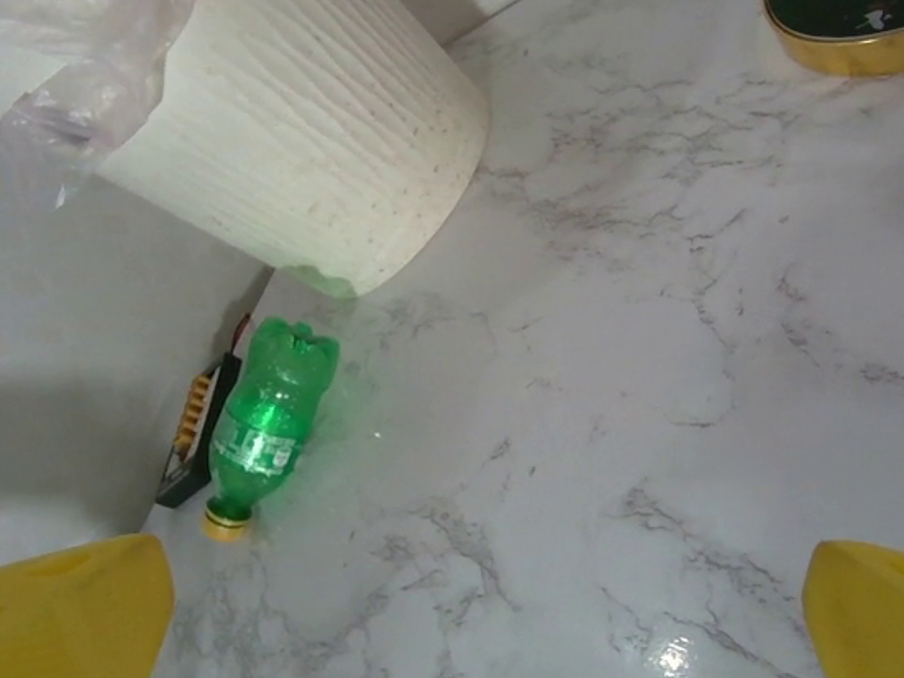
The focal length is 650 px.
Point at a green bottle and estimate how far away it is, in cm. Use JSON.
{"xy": [263, 429], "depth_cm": 43.0}
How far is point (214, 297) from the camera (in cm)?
76.0
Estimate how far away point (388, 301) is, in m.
0.486
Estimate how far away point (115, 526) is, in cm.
67.5
